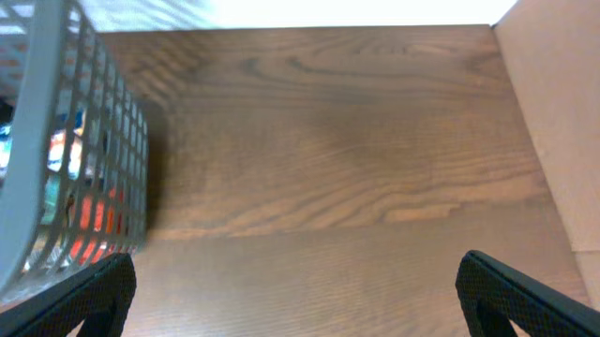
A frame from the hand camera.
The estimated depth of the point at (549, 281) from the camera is 17.0 in.
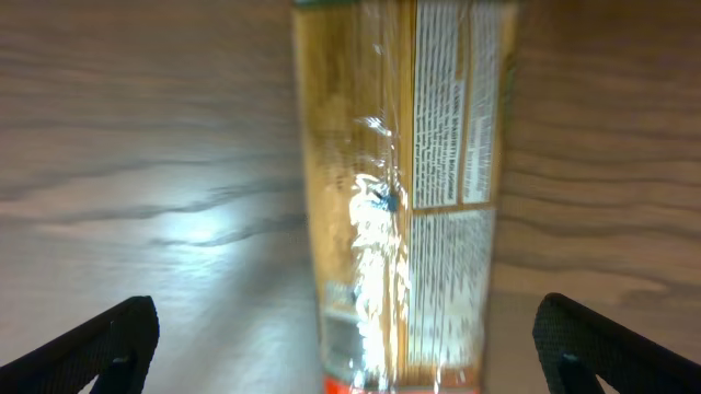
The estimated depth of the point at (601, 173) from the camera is 6.8 in.
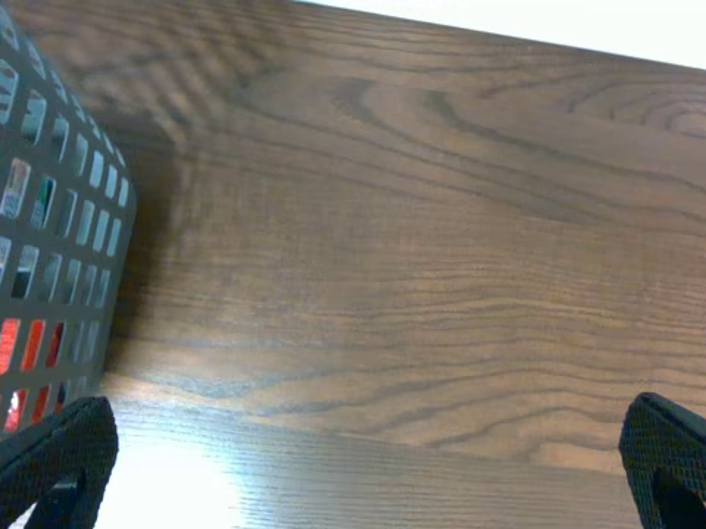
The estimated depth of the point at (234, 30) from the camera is 16.3 in.
